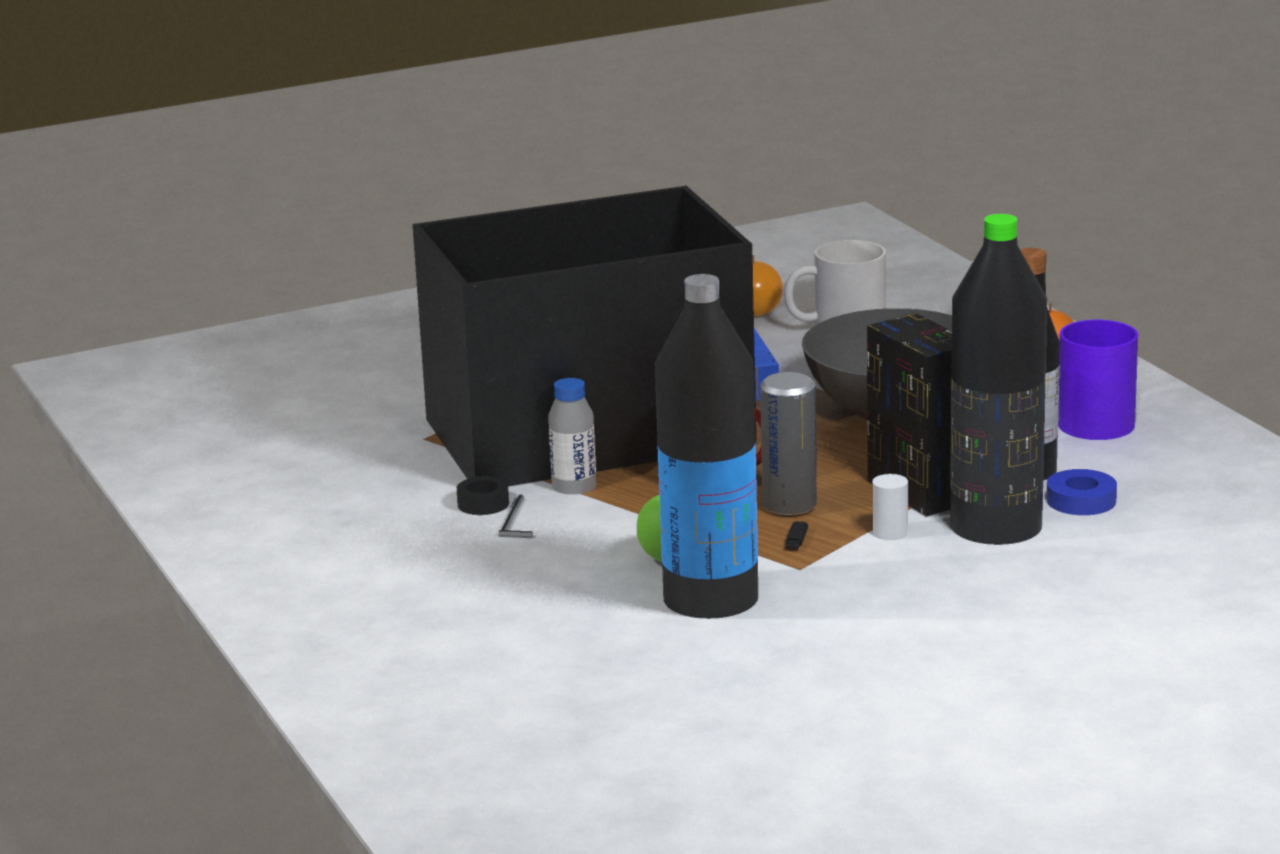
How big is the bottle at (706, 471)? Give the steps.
True span ≈ 31.9 cm
Edges: (702, 274), (710, 618)
Span in pixels = √((710 - 702)² + (618 - 274)²) = 344 px
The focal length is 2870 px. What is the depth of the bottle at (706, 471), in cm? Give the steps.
Distance = focal length · true span / span in pixels = 2870 · 31.9 / 344 = 266.1 cm
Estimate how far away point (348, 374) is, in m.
3.180
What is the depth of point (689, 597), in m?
2.601
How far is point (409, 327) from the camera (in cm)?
330.6
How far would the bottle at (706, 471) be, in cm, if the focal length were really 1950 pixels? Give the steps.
Distance = focal length · true span / span in pixels = 1950 · 31.9 / 344 = 180.8 cm
